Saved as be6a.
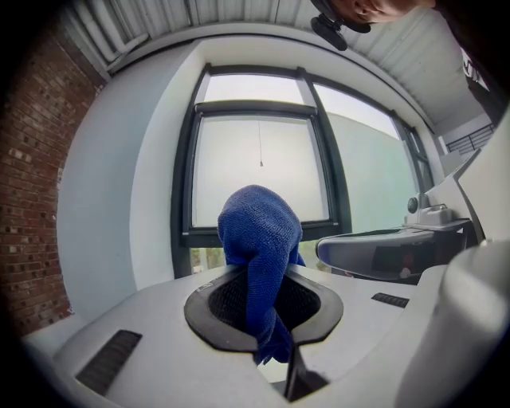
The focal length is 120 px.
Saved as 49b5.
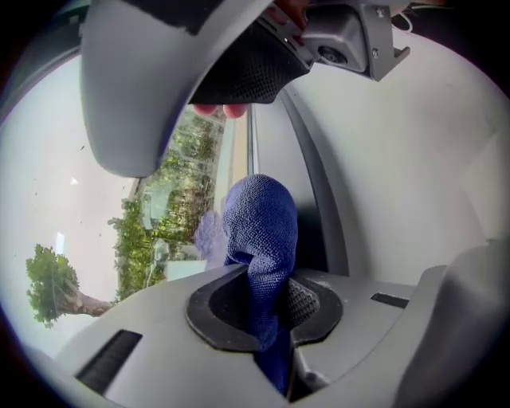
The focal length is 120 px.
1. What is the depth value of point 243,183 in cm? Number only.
8.8
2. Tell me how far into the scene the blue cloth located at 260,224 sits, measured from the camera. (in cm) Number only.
7.7
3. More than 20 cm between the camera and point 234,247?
Nope
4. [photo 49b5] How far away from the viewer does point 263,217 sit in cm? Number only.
7.7
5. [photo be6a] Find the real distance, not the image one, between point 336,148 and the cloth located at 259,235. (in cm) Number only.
85.6
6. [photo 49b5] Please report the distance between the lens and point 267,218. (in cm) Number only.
7.8
